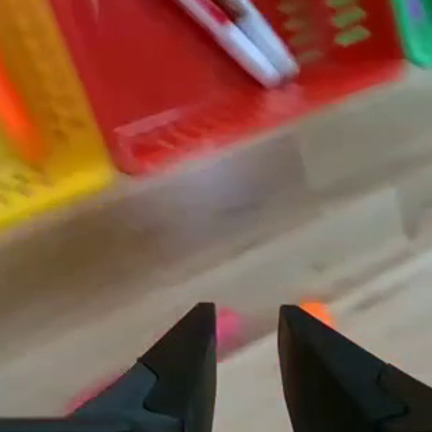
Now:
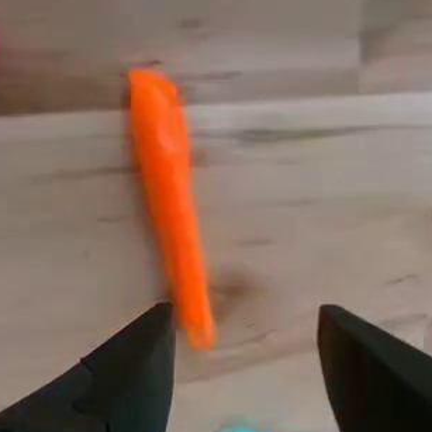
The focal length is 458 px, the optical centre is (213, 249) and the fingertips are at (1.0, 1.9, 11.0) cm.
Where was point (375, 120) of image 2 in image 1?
[425, 267]
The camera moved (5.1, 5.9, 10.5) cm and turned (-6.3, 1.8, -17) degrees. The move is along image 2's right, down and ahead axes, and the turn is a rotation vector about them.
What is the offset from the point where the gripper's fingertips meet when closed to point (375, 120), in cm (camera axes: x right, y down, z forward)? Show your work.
In image 1: (425, 267)
Lens distortion: small
Without the rotation = (425, 267) rotated by (6.3, -1.8, 17) degrees = (400, 275)
Shift in y = 275 - 120 = 155 px
Pixels from centre = 275 - 249 = 26 px
Depth = (focal length * move down - pixels from centre * move ahead) / shift = (458 * 5.9 - 26 * 10.5) / 155 = (2702.2 - 273) / 155 = 2429.2 / 155 = 15.7 cm
Right of the camera = (x - centre x) * depth / focal length = (375 - 213) * 15.7 / 458 = 5.6 cm
Down from the camera = (y - centre y) * depth / focal length = (120 - 249) * 15.7 / 458 = -4.4 cm
Offset = (right, down, depth) - fingertips = (5.6, -4.4, 15.7) - (1.0, 1.9, 11.0) = (4.6, -6.3, 4.7) cm
Is that point where the fingertips would close? no
